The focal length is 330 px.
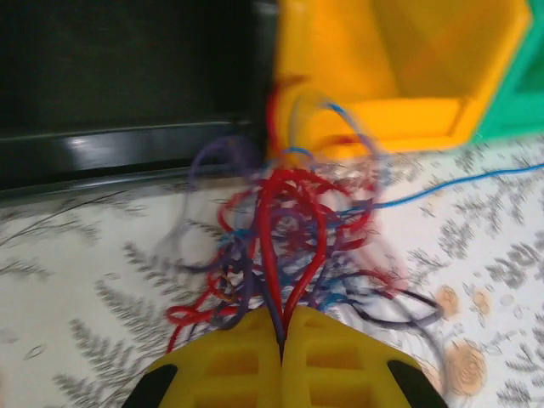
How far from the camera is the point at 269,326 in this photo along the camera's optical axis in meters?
0.080

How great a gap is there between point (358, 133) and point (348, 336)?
11.2 cm

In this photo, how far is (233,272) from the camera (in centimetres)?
16.0

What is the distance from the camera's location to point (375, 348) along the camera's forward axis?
6.8cm

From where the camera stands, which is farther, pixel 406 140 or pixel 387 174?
pixel 387 174

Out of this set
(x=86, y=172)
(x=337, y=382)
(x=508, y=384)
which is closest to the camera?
(x=337, y=382)

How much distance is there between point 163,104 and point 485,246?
0.214 meters

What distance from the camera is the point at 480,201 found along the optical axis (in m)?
0.220

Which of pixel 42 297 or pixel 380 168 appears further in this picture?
pixel 380 168

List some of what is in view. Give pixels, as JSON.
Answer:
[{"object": "cables", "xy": [289, 230]}]

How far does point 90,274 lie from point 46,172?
0.161 ft

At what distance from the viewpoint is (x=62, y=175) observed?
0.122 m

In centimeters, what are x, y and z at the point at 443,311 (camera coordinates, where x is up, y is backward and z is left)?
(-6.3, -19.3, -9.9)

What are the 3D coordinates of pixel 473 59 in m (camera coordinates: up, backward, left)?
(0.075, -0.169, -0.102)

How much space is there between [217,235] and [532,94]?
0.638ft

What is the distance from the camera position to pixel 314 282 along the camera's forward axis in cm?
17.1

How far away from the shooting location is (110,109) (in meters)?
0.158

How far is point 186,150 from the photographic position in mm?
132
